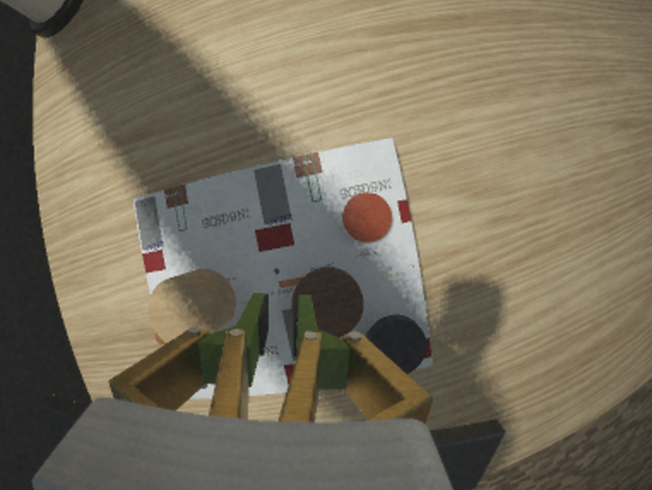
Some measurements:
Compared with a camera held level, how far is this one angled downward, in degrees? 87 deg
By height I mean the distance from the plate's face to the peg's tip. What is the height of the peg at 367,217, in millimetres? 6 mm
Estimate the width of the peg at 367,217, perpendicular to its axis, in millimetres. 35 mm
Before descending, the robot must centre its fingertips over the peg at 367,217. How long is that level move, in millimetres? 67 mm
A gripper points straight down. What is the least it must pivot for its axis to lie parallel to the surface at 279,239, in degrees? 90 deg
